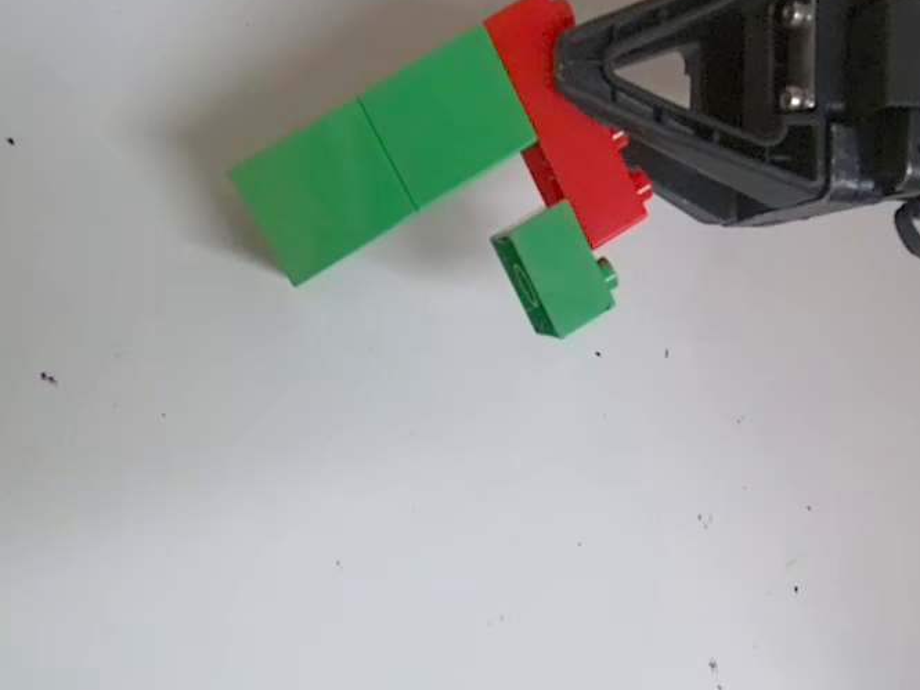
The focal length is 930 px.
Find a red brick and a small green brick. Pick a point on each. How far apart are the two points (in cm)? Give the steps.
Red brick: pixel (581, 151), depth ~ 26.9 cm
Small green brick: pixel (556, 270), depth ~ 26.6 cm
Offset across the image ~ 3.4 cm
Depth offset = 26.9 - 26.6 = 0.3 cm
Straight-line distance = sqrt(offset across the image**2 + depth offset**2) = sqrt(3.4**2 + 0.3**2) = 3.4 cm
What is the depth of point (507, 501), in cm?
31.8
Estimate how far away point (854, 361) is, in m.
0.48
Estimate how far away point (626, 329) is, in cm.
36.8
